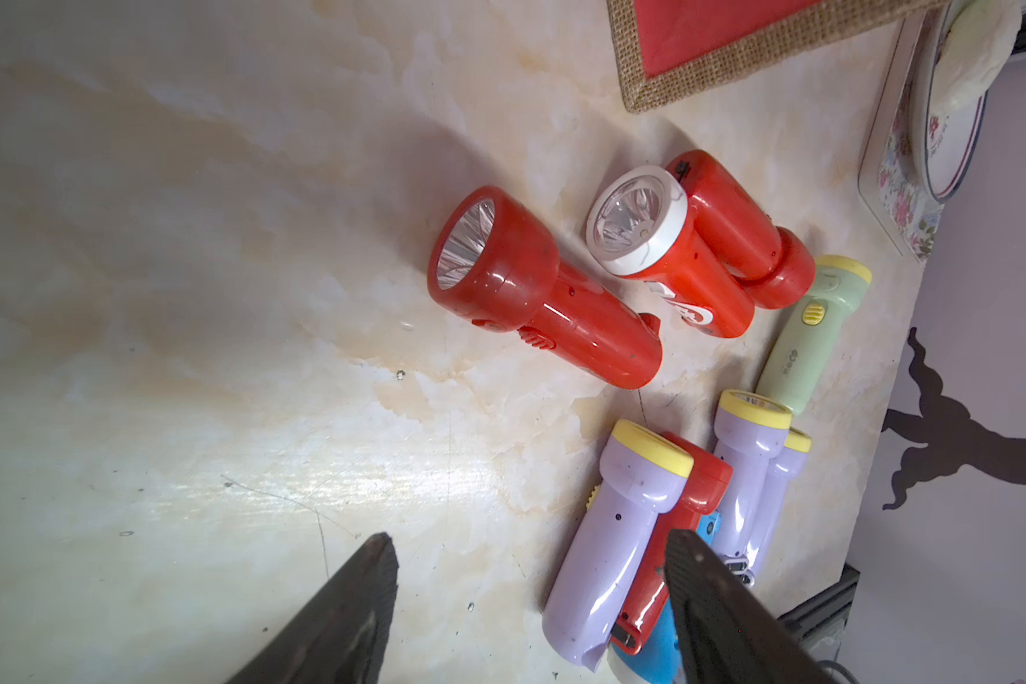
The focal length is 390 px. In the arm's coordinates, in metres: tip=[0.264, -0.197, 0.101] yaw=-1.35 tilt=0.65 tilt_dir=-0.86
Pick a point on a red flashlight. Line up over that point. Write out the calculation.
Red flashlight: pixel (501, 276)
Going straight down, the gripper lands at: (413, 430)
Error right in the image ≈ 0.018 m
Error up in the image ≈ 0.062 m
Image right, in the arm's axes = (cos(yaw), sin(yaw)) = (cos(-1.35), sin(-1.35)) = (0.219, -0.976)
Image up, in the arm's axes = (-sin(yaw), cos(yaw)) = (0.976, 0.219)
Move = error right × image right + error up × image up = 0.018 × (0.219, -0.976) + 0.062 × (0.976, 0.219) = (0.064, -0.004) m
Target = tip + move = (0.264, -0.197) + (0.064, -0.004) = (0.328, -0.201) m
Length of the move = √(0.064² + (-0.004)²) = 0.064 m
Lined up before the move (within 0.02 m)? 0.064 ≥ 0.02, so no
